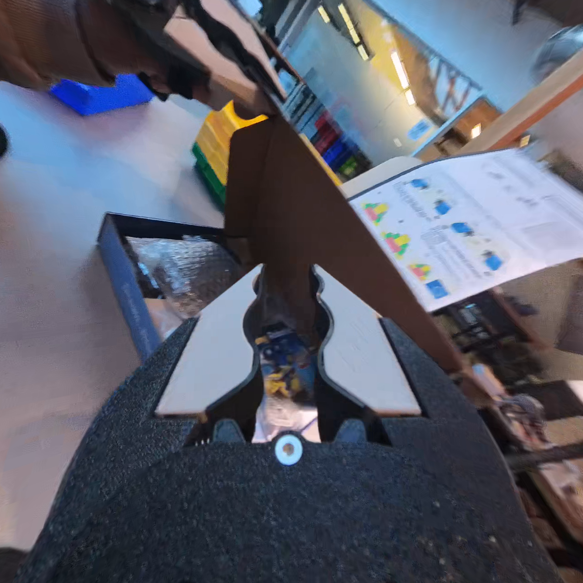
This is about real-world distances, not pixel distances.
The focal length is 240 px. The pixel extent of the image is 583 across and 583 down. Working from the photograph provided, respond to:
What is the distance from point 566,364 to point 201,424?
169.48 inches

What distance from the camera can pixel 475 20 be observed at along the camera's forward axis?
3.166 meters

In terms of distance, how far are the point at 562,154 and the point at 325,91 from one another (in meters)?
3.814

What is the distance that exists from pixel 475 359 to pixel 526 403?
3.964ft

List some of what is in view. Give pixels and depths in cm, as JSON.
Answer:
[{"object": "brown sleeve", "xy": [63, 38], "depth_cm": 21.5}, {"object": "bubble wrap", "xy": [189, 261], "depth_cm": 30.6}, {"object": "blue bin", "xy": [100, 94], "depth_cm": 42.4}]

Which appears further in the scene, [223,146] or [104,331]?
[223,146]

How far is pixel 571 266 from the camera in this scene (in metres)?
2.768

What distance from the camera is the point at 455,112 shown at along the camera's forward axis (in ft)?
11.825

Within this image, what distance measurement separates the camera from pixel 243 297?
0.346 feet

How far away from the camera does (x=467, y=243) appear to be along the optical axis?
42.0 cm

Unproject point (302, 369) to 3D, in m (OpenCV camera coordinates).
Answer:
(0.015, 0.103, 0.324)

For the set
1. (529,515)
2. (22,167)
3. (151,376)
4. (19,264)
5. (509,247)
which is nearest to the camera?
(151,376)

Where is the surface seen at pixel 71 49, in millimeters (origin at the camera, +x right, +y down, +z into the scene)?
(-199, -218, 221)

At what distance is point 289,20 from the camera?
4.969 meters

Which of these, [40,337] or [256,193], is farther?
[256,193]

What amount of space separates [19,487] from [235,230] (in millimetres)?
351

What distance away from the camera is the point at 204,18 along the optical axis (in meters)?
0.208

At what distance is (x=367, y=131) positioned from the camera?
4.171m
